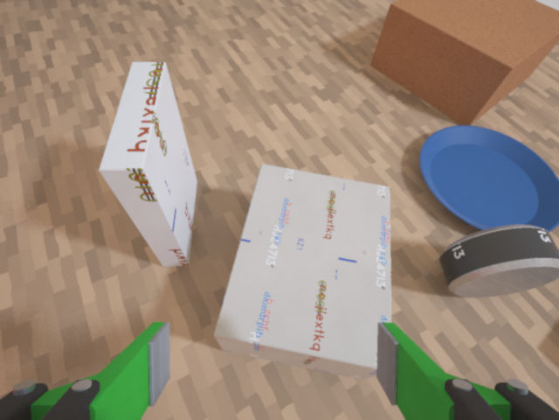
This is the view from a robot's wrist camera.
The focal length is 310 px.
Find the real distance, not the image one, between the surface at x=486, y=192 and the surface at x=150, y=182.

36.1 centimeters

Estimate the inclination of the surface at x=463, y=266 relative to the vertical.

18°

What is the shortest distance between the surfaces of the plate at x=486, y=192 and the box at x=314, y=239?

7.9 centimeters

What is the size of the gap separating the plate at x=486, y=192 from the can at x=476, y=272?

2.4 centimeters

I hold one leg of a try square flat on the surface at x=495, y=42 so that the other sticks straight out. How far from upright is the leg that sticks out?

0°

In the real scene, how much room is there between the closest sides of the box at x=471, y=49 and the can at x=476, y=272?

19.8 centimeters

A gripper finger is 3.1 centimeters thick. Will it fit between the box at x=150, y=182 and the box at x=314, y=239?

yes

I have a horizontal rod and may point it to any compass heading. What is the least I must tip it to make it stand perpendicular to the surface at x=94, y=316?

90°

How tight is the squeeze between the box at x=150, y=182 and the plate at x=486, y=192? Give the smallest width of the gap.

25.3 centimeters

